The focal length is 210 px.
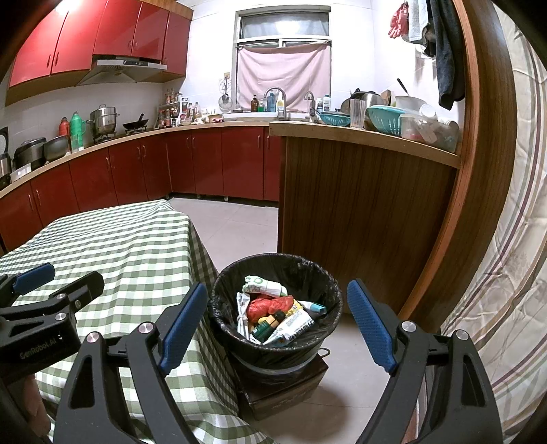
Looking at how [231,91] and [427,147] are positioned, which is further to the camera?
[231,91]

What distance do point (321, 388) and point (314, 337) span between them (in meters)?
0.53

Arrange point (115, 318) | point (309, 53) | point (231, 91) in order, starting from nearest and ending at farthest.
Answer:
1. point (115, 318)
2. point (309, 53)
3. point (231, 91)

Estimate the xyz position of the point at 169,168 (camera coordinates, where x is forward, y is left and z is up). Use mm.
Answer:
(1894, 1115, 637)

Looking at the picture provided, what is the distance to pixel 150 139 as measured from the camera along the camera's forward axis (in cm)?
153.2

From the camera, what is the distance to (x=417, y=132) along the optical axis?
434 mm

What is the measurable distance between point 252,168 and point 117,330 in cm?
167.9

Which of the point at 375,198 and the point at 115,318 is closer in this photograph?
the point at 115,318

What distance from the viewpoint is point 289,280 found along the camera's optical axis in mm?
424

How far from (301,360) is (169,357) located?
0.946 ft

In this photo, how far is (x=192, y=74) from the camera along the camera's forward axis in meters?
1.79

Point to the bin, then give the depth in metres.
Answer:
[328, 290], 0.353 metres

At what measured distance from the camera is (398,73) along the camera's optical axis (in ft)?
2.85

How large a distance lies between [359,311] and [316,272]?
0.975 feet

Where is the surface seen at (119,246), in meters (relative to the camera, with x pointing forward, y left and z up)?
(0.318, 0.301, -0.031)

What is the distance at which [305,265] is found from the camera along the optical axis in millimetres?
399

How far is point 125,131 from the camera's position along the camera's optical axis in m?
1.55

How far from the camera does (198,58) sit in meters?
1.69
